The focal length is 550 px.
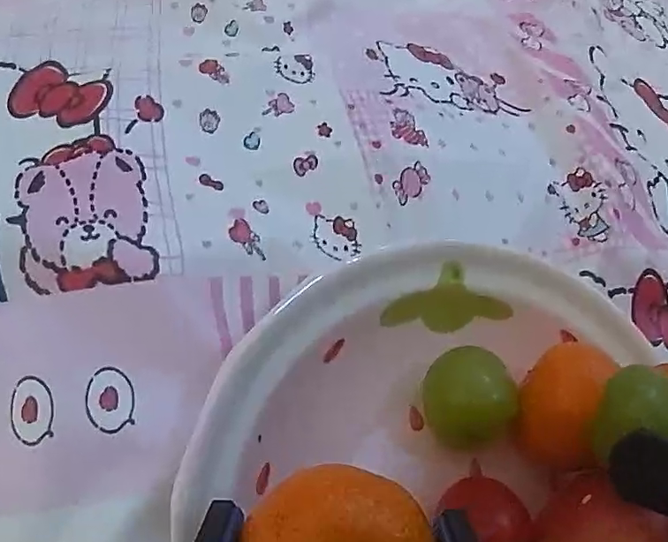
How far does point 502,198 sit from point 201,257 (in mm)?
120

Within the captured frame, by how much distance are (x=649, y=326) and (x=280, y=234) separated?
15.5 cm

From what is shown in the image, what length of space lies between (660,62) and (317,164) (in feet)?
0.94

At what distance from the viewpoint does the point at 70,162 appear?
16.3 cm

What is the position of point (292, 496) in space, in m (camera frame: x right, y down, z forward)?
(-0.008, 0.043, 0.098)

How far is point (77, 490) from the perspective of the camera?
0.411 ft

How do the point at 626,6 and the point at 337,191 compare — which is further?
the point at 626,6

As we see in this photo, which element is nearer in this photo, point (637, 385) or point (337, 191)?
point (637, 385)

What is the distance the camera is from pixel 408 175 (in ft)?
0.66

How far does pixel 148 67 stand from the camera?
0.20m

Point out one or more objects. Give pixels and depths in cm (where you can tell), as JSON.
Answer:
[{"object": "strawberry", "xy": [488, 519]}, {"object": "plate", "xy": [245, 382], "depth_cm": 14.3}]

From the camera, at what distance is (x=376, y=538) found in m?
0.09

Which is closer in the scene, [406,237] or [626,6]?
[406,237]

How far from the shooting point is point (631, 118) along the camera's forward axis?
0.26 metres

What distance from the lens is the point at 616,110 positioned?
0.26m

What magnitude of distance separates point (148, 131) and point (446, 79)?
0.14 metres

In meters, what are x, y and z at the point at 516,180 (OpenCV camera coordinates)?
(0.075, -0.040, 0.218)

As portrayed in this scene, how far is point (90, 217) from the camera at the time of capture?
0.15m
